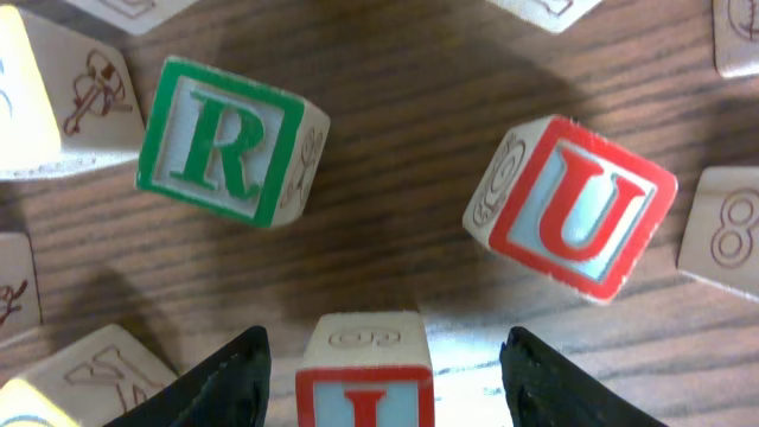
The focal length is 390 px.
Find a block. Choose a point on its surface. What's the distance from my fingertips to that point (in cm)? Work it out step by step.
Where the fingertips would meet: at (378, 350), depth ~ 9.5 cm
Block: at (573, 199), depth ~ 7.7 cm
Forward = object depth - fingertip depth = 7.7 - 9.5 = -1.8 cm
Right of the fingertips ~ 3.9 cm
Down from the fingertips ~ -3.6 cm
Distance = sqrt(forward**2 + right**2 + down**2) = sqrt((-1.8)**2 + 3.9**2 + (-3.6)**2) = 5.6 cm
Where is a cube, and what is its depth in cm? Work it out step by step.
Pixel: (364, 374)
Edges: (300, 369), (431, 369)
Size in the image = 431 - 300 = 131 px
Actual size ~ 2.7 cm
Distance = focal length * actual size / size in the image = 390 * 2.7 / 131 = 8.0 cm
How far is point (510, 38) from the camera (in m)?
0.102
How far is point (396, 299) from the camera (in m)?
0.111
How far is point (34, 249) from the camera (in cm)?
11.3
